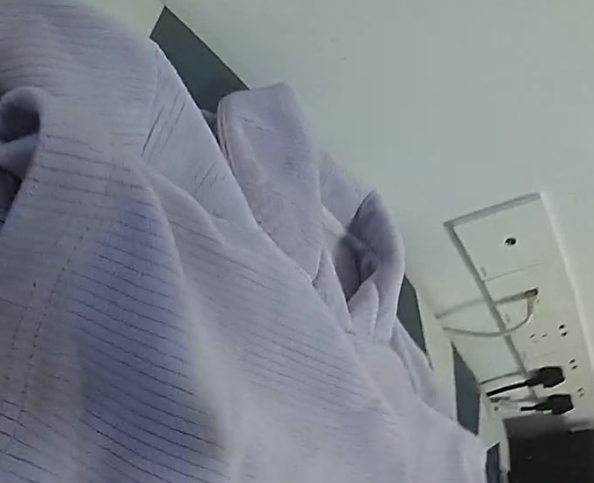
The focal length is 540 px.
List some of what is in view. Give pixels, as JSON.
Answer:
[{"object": "lilac ribbed knit garment", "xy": [20, 360]}]

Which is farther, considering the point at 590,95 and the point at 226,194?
the point at 590,95

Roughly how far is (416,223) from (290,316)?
0.30m

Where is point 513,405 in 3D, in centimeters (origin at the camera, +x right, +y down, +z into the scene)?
(29.2, 19.8, 65.5)

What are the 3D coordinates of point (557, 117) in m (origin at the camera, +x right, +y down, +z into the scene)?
(0.194, -0.105, 0.370)

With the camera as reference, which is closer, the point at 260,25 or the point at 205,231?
the point at 205,231

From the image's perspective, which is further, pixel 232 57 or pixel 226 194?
pixel 232 57

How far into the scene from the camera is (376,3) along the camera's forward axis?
0.33m

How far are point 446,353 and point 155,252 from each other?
0.46m

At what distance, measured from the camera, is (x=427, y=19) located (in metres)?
0.33

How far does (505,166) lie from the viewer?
1.347 feet

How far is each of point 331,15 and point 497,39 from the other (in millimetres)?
109

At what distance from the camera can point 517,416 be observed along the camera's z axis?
67.1cm

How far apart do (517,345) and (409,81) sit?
34.1 centimetres

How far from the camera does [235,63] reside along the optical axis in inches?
14.32

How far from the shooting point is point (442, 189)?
43.3cm

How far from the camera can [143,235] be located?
0.438ft

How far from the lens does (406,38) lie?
0.35 m
